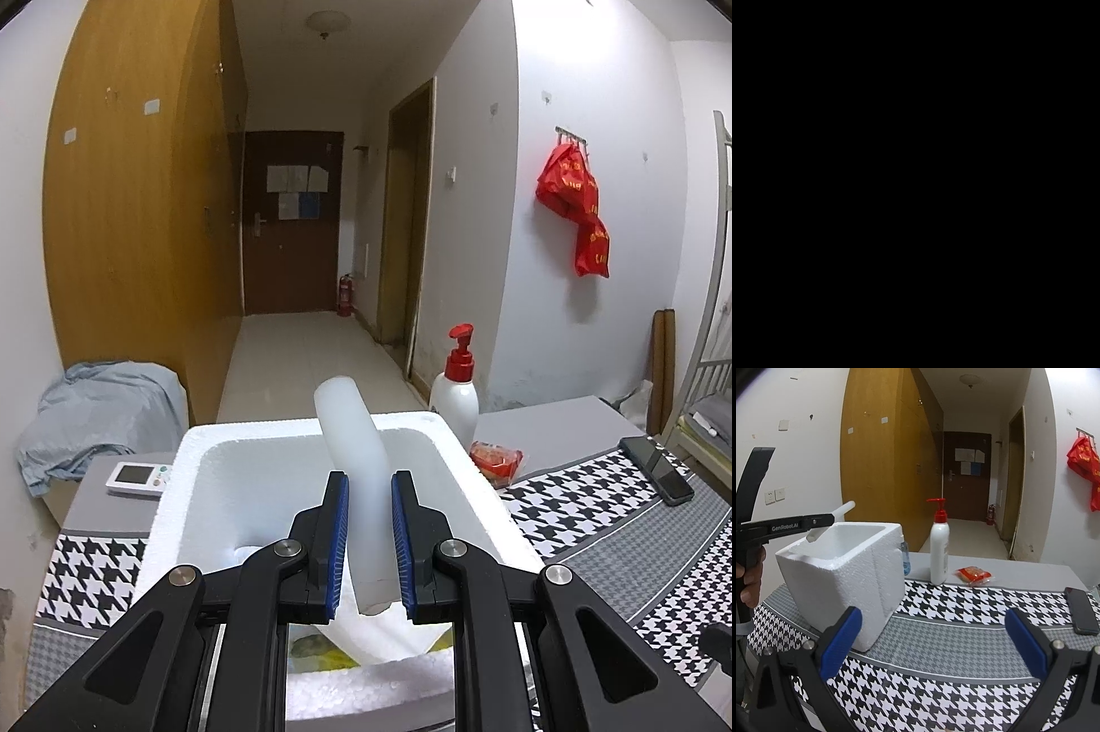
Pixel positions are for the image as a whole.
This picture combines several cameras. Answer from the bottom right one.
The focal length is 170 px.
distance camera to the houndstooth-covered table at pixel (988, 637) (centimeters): 25.5
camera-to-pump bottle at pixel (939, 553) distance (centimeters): 37.1
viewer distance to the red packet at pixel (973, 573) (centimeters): 40.4
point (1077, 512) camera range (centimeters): 88.5
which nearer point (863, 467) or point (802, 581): point (802, 581)
